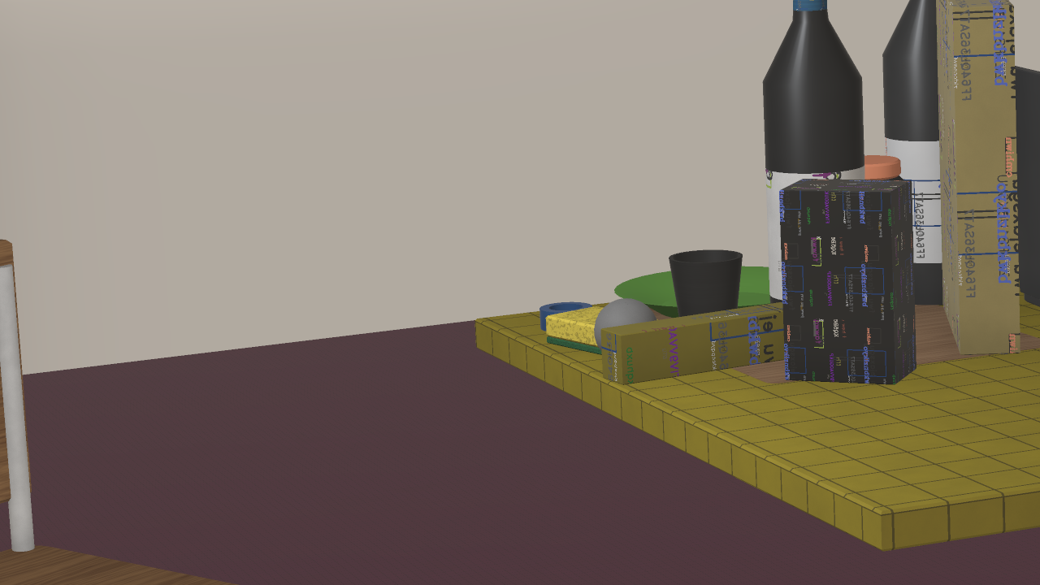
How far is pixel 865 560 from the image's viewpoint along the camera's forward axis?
17.695 feet

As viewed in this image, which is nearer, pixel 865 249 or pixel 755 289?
pixel 865 249

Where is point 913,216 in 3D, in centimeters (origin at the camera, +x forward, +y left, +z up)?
(294.6, -36.8, 7.1)

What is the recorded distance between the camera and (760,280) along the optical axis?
305.5 cm

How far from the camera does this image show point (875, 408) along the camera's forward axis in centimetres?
255.1

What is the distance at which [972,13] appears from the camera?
2.68 m

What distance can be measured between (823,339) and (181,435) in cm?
405.2

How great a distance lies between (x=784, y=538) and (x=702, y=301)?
2.79 m

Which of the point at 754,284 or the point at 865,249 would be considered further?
the point at 754,284

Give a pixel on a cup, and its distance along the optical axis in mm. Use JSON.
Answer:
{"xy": [706, 280], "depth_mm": 2811}

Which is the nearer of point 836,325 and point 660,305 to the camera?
point 836,325

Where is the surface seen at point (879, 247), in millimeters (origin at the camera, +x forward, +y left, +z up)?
(2612, -298, 37)

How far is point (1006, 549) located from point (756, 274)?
2469 mm

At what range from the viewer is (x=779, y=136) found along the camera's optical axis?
277.8 cm

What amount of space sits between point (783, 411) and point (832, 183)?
0.22 m

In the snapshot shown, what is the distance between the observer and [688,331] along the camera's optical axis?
2.70m

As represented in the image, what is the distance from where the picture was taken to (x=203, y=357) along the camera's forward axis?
7.35 metres

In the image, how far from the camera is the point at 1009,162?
269.8cm
